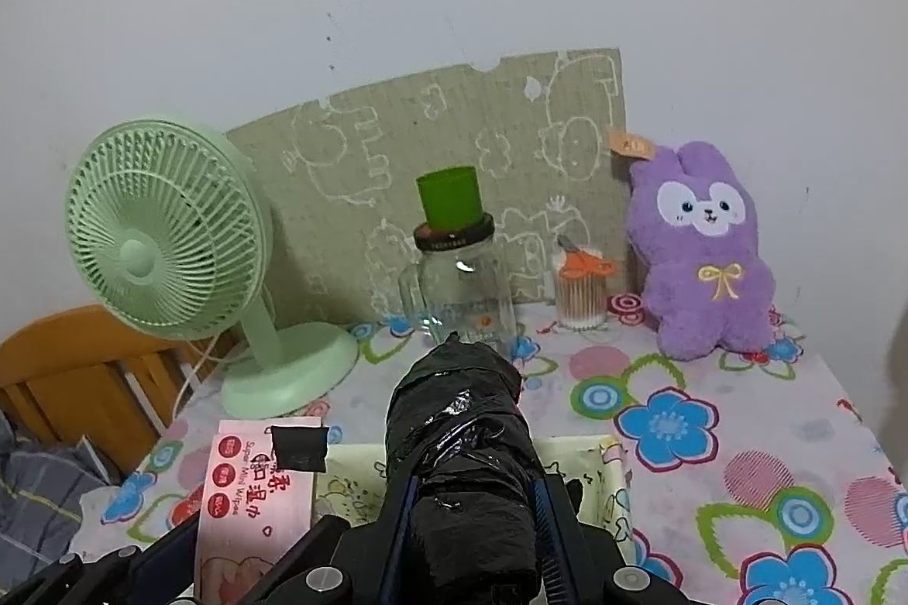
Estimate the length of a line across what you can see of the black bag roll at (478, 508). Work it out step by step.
Physical size ≈ 2.9 cm
Edges: (403, 515), (531, 504)
Size in pixels = √((531 - 403)² + (515 - 504)²) = 128 px
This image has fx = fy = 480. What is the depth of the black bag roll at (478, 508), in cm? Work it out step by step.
Distance = focal length · physical size / size in pixels = 480 · 2.9 / 128 = 10.9 cm
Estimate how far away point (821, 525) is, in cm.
23.9
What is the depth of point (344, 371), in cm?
50.1
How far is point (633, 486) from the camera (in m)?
0.309
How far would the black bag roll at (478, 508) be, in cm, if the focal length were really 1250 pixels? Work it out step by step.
Distance = focal length · physical size / size in pixels = 1250 · 2.9 / 128 = 28.3 cm
